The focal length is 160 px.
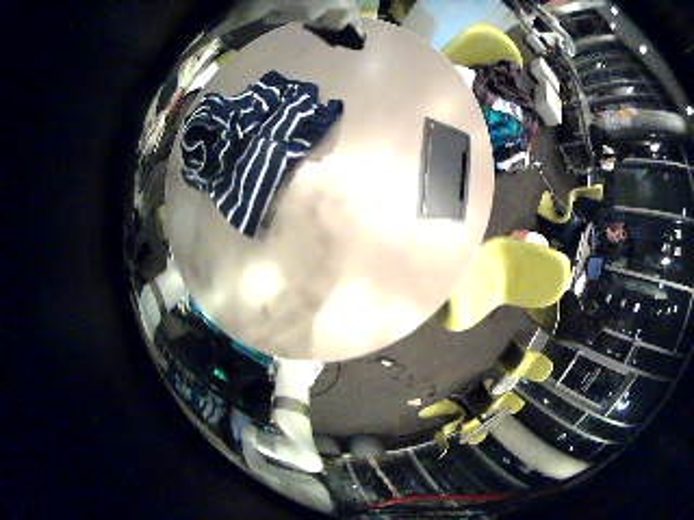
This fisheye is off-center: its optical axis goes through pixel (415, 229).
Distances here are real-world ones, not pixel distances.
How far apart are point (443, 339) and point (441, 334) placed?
7.7 centimetres

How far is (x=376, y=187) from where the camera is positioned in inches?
11.83

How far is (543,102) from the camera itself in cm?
141.7

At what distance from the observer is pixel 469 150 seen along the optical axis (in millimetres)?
380

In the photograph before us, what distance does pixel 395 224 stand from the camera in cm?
32.5

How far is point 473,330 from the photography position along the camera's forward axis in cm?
156.5

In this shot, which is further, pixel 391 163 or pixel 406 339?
pixel 406 339

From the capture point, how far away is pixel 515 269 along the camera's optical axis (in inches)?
34.83

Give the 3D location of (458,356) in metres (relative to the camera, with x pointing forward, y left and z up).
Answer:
(1.539, -0.487, -1.468)

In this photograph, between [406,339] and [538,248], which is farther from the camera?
[406,339]

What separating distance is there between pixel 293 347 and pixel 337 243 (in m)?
0.270

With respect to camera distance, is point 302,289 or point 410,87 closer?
point 302,289

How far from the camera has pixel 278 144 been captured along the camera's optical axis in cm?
18.4

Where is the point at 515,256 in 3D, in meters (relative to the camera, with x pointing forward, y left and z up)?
(0.840, -0.566, -0.159)

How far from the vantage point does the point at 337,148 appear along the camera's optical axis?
0.855ft

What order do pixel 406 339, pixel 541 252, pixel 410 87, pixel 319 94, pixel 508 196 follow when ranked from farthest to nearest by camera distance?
pixel 508 196 > pixel 406 339 > pixel 541 252 > pixel 410 87 > pixel 319 94

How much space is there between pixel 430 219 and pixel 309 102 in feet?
1.063

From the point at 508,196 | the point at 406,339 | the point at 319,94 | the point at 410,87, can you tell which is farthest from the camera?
the point at 508,196

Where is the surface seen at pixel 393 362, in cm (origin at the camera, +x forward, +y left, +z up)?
(119.9, 20.5, -120.9)

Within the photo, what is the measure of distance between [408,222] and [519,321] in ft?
8.827

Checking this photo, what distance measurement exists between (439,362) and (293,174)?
2003mm

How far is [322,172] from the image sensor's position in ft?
0.838

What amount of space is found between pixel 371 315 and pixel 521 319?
8.802 ft
